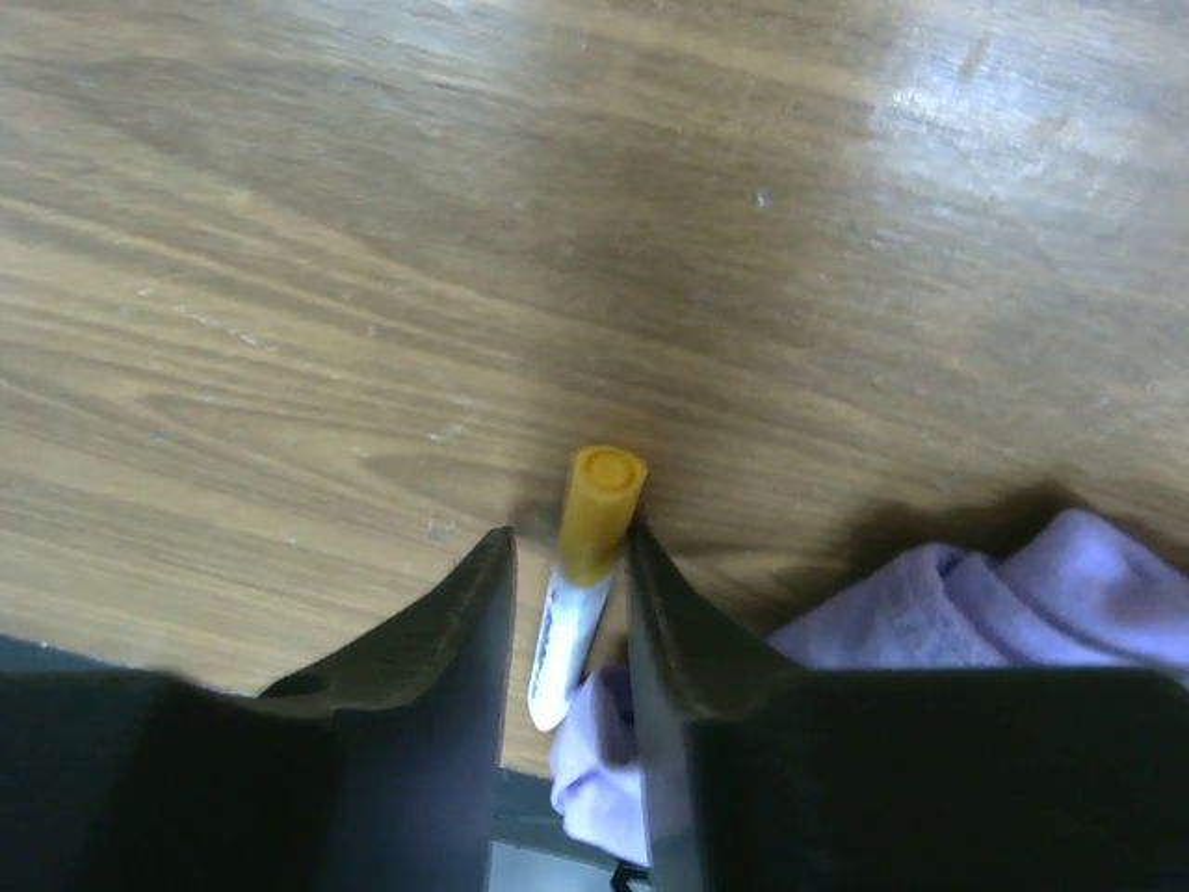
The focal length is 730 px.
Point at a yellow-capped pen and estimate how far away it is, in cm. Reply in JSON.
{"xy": [608, 474], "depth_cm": 12.5}
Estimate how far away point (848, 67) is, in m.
0.07
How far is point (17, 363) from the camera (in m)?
0.14
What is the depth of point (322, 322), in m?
0.12
